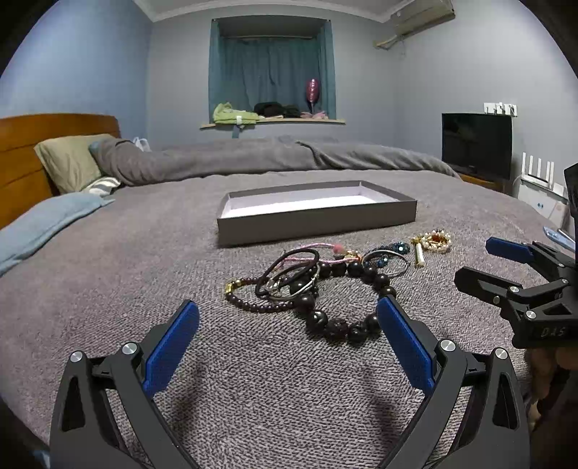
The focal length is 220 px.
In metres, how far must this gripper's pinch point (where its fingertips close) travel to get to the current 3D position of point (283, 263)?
0.09

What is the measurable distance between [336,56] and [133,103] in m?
2.29

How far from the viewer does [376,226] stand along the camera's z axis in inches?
11.74

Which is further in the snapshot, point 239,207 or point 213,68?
point 213,68

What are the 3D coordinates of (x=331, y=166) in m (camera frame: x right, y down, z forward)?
(0.172, -0.292, 0.863)

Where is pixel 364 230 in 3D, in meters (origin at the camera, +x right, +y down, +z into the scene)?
(0.100, -0.011, 0.287)

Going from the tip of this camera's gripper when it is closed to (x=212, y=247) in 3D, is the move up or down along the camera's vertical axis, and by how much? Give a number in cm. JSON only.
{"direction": "up", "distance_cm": 2.4}

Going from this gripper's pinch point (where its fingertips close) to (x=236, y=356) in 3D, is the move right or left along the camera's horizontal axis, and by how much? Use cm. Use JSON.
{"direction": "left", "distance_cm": 3.3}

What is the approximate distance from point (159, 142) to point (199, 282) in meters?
2.53

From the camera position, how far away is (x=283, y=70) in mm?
2397

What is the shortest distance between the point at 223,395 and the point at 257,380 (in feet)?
0.07

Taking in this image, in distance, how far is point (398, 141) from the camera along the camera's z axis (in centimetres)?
230.9

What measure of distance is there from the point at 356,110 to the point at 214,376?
2.78 m

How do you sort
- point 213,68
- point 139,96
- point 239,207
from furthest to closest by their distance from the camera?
point 213,68 → point 139,96 → point 239,207

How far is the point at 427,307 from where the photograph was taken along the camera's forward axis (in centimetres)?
14.9

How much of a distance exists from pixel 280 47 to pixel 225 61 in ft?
2.56

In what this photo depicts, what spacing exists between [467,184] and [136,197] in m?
1.22

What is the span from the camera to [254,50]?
86.67 inches

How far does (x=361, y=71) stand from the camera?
202.0cm

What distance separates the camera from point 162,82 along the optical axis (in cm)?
171.6

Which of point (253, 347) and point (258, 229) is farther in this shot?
point (258, 229)

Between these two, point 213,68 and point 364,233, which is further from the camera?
point 213,68

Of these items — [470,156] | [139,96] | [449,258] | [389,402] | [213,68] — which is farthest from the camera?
[213,68]

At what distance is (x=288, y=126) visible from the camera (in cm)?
224.3

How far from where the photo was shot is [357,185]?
46.9cm

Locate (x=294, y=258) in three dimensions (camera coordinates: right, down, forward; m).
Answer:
(0.006, 0.020, 0.223)

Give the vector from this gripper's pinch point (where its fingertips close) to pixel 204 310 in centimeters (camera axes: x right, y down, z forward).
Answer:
(-6.2, 1.9, 2.0)
